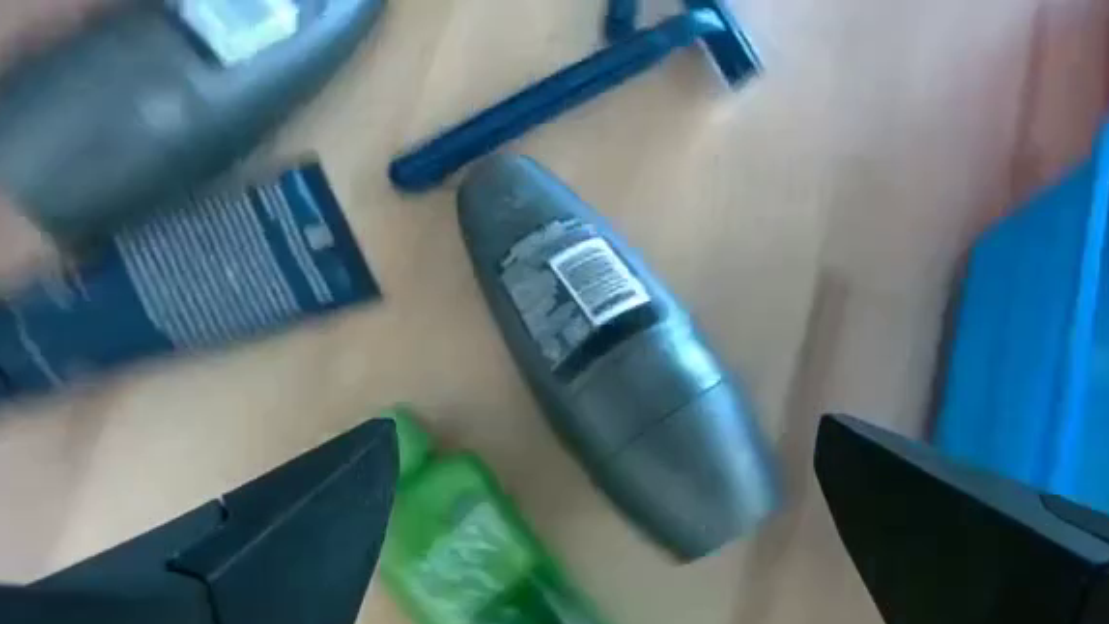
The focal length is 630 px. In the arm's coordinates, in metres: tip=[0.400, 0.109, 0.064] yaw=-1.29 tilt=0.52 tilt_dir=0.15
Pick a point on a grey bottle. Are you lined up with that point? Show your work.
Grey bottle: at (636, 393)
Spot straight below the gripper: (598, 451)
Error right in the image ≈ 0.008 m
Error up in the image ≈ 0.013 m
Image right, in the arm's axes = (cos(yaw), sin(yaw)) = (cos(-1.29), sin(-1.29)) = (0.277, -0.961)
Image up, in the arm's axes = (-sin(yaw), cos(yaw)) = (0.961, 0.277)
Move = error right * image right + error up * image up = 0.008 * (0.277, -0.961) + 0.013 * (0.961, 0.277) = (0.015, -0.004) m
Goal = tip + move = (0.400, 0.109) + (0.015, -0.004) = (0.415, 0.105) m
Length of the move = sqrt(0.015^2 + (-0.004)^2) = 0.016 m
Lined up (within 0.02 m)? 0.016 < 0.02, so yes
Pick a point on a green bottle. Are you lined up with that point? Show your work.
Green bottle: at (474, 578)
Spot straight below the gripper: (598, 451)
Error right in the image ≈ -0.028 m
Error up in the image ≈ -0.029 m
Image right, in the arm's axes = (cos(yaw), sin(yaw)) = (cos(-1.29), sin(-1.29)) = (0.277, -0.961)
Image up, in the arm's axes = (-sin(yaw), cos(yaw)) = (0.961, 0.277)
Move = error right * image right + error up * image up = -0.028 * (0.277, -0.961) + (-0.029) * (0.961, 0.277) = (-0.036, 0.019) m
Goal = tip + move = (0.400, 0.109) + (-0.036, 0.019) = (0.364, 0.128) m
Length of the move = sqrt((-0.036)^2 + 0.019^2) = 0.041 m
Lined up (within 0.02 m)? 0.041 >= 0.02, so no
